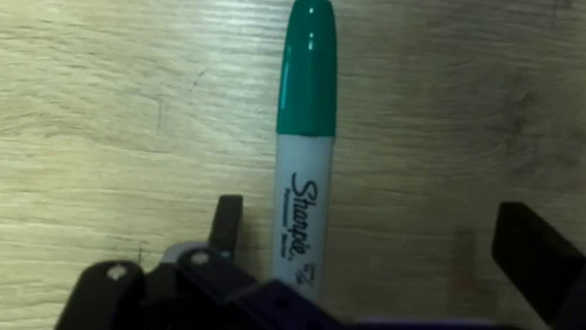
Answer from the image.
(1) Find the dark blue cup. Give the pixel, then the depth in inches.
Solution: No dark blue cup in view, so I can't say.
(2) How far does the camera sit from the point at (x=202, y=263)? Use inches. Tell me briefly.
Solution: Around 4.4 in.
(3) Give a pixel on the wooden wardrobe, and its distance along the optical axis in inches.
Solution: I can't see the wooden wardrobe here.
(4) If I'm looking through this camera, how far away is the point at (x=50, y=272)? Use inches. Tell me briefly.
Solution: 7.7 in.
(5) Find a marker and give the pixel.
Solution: (x=308, y=126)
